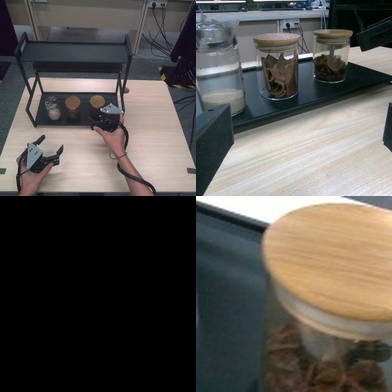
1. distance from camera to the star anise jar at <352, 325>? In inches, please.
Roughly 4.9in.
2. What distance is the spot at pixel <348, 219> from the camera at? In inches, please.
Roughly 6.1in.
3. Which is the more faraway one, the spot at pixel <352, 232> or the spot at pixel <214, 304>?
The spot at pixel <214, 304>.
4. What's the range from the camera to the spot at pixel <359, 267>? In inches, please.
Roughly 5.2in.
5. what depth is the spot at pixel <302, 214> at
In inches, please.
Roughly 6.1in.
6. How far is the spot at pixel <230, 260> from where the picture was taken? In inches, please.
Roughly 10.8in.
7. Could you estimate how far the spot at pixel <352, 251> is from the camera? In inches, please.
Roughly 5.4in.
